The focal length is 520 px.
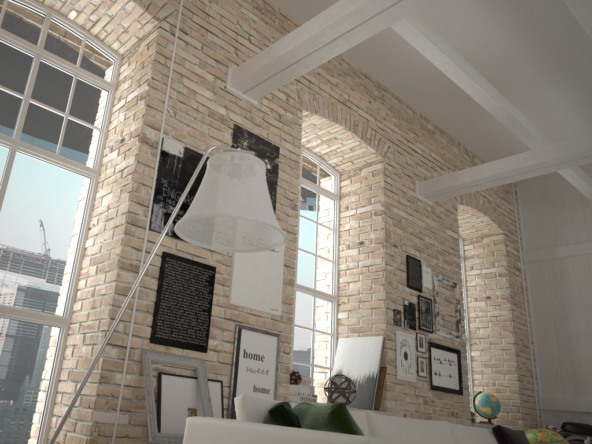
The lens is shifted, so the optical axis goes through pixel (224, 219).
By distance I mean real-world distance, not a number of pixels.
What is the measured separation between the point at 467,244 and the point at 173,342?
21.1 ft

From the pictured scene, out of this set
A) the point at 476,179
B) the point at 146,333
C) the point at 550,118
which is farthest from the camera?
the point at 550,118

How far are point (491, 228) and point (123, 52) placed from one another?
6308mm

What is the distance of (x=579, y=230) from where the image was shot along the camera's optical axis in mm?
7876

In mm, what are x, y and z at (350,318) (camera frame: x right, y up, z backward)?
(1436, -1142, -5917)

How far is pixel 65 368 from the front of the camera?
382 cm

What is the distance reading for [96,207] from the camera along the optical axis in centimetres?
426

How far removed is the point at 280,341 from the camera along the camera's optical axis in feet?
14.7

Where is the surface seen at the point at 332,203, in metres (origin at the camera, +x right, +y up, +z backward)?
(1.36, 0.20, -6.53)

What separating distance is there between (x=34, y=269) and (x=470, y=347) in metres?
6.77

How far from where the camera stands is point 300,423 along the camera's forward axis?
2237mm

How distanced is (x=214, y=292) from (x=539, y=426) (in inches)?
240

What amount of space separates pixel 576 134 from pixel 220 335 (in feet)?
20.5

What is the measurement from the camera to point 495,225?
7.95 m

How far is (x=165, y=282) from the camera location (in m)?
3.82

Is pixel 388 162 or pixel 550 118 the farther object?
pixel 550 118

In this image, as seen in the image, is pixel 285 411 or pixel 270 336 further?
pixel 270 336

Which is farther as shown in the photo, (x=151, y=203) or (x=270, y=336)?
(x=270, y=336)

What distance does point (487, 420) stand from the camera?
744cm

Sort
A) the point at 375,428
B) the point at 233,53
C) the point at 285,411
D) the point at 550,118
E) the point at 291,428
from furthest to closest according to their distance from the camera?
the point at 550,118 → the point at 233,53 → the point at 375,428 → the point at 285,411 → the point at 291,428

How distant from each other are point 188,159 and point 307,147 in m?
2.50

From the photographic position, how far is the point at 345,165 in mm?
6520

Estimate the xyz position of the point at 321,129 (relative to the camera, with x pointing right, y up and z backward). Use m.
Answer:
(1.11, 1.03, -5.89)
